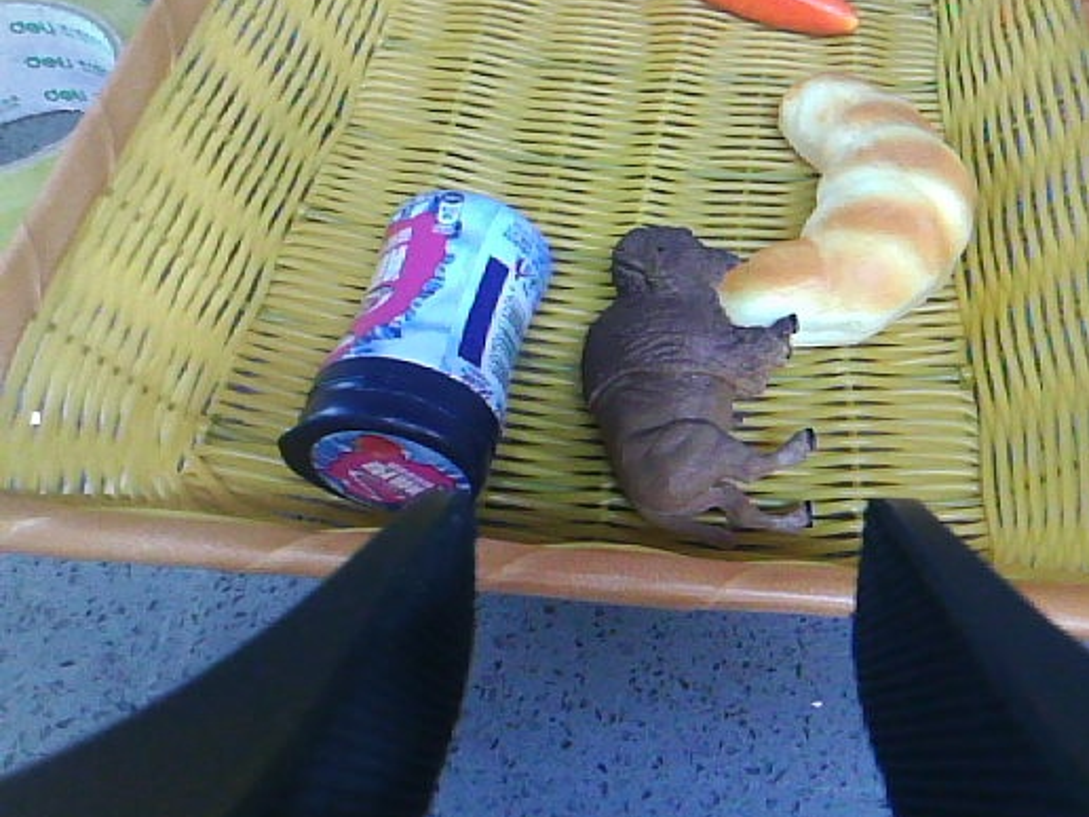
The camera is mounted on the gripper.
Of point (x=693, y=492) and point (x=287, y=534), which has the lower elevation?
point (x=693, y=492)

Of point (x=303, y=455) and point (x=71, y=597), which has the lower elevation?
point (x=71, y=597)

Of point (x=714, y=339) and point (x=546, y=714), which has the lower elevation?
point (x=546, y=714)

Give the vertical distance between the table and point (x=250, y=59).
52 millimeters

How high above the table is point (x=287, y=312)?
17 millimeters

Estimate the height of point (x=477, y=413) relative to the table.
54 millimeters

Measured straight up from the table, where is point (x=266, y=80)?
44 millimeters

